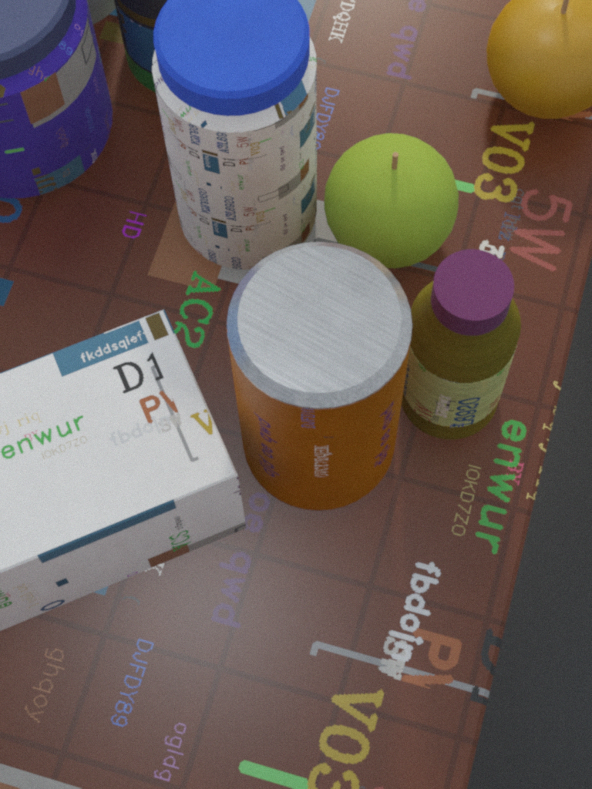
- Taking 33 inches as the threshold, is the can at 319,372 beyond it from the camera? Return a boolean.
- False
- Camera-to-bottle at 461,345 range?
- 20.1 inches
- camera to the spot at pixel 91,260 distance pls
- 24.6 inches
